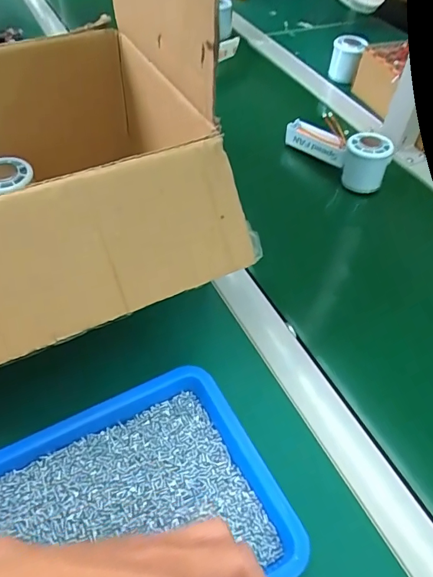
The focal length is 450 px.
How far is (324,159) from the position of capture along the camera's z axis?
2.110ft

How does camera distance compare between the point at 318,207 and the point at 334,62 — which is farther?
the point at 334,62

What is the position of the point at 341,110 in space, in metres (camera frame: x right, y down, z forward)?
(0.238, -0.338, 0.863)

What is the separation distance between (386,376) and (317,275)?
28.0 cm

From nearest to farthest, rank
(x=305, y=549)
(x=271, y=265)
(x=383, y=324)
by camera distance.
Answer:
(x=305, y=549), (x=271, y=265), (x=383, y=324)

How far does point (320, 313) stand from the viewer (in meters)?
0.93

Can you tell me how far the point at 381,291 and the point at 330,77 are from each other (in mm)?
412

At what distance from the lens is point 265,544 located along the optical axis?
32.3cm

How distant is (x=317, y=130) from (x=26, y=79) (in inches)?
14.66

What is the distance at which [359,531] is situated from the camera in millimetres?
449

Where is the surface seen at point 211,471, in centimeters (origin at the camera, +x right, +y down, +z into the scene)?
(-0.4, 14.3, 35.6)

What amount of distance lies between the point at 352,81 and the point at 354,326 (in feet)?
1.53

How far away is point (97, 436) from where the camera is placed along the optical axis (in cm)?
36.4

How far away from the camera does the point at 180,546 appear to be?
0.24 m

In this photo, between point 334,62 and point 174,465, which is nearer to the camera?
point 174,465

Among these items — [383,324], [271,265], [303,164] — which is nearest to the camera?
[303,164]

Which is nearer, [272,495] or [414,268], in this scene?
[272,495]

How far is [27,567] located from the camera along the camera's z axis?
215 millimetres

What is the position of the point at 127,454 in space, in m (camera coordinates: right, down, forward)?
(-0.070, 0.131, 0.360)

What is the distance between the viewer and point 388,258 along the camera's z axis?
86.5 centimetres

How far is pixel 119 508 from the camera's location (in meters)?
0.33

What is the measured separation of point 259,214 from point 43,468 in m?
0.49

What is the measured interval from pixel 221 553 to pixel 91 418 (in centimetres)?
16.3
